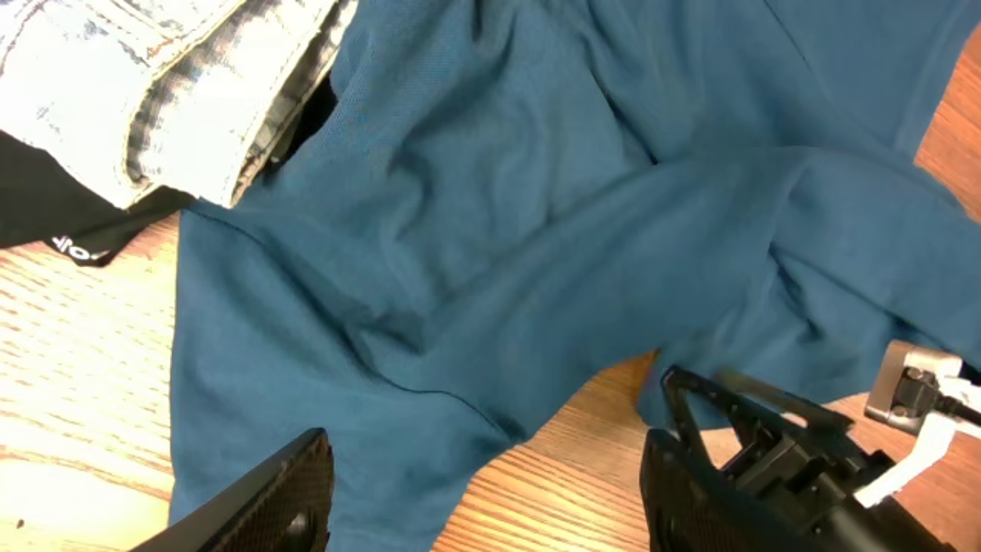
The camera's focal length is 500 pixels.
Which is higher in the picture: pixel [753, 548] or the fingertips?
the fingertips
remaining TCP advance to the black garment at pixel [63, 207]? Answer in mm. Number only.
146
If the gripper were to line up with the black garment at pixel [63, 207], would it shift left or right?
left
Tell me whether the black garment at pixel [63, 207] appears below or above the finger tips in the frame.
above
